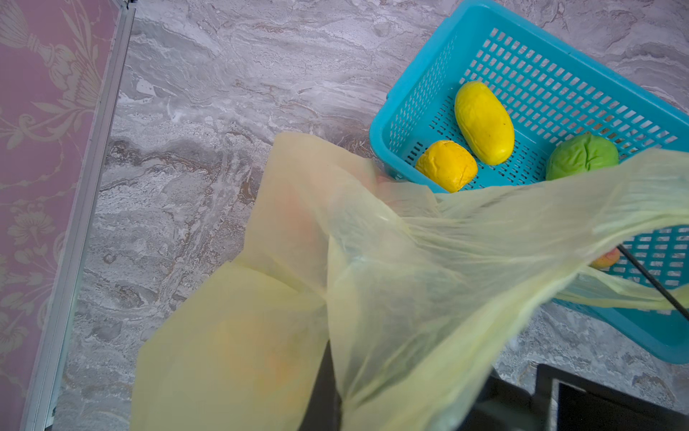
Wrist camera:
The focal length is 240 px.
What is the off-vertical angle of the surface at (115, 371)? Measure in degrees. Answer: around 90 deg
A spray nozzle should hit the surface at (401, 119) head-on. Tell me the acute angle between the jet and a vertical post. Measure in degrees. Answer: around 78 deg
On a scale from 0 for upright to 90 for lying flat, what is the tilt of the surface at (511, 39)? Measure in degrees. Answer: around 9 deg
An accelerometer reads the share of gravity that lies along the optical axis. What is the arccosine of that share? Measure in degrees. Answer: around 16 deg
